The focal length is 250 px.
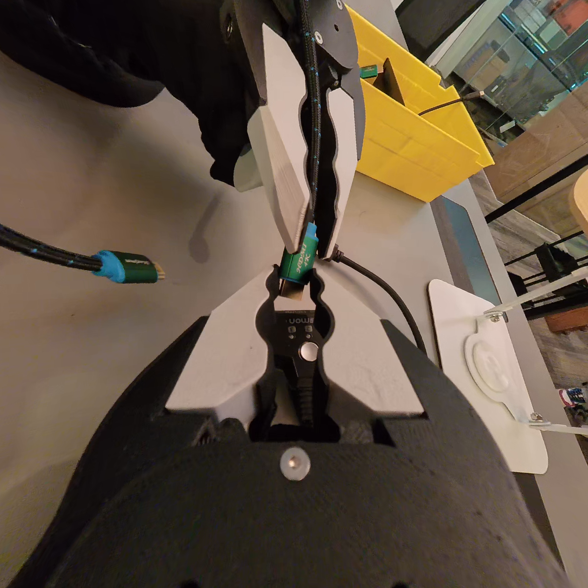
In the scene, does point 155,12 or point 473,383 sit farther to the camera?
point 473,383

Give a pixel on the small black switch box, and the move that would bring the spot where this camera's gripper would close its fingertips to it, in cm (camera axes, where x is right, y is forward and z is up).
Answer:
(300, 334), offset (0.5, 4.1, -4.6)

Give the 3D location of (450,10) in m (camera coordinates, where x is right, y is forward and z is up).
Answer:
(0.668, 1.056, 1.213)

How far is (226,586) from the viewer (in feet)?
0.119

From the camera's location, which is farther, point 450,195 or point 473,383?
point 450,195

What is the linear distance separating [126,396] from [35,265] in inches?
6.60

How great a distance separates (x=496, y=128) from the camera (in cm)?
371.6

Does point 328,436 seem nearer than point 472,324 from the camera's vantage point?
Yes

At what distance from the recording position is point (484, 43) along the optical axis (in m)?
3.639

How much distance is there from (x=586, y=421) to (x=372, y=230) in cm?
255.2

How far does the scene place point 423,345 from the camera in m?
0.270

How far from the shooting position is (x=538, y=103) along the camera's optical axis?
3.573m

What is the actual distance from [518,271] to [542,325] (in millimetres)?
511

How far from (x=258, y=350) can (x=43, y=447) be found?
0.150m

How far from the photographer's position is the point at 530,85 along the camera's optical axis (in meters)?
3.579

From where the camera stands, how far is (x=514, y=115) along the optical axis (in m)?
3.728

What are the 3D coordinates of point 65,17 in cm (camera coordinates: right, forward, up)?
(-17.8, 19.2, 21.4)

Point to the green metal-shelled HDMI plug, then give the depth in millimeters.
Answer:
[297,265], 131 millimeters

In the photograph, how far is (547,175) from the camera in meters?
2.364
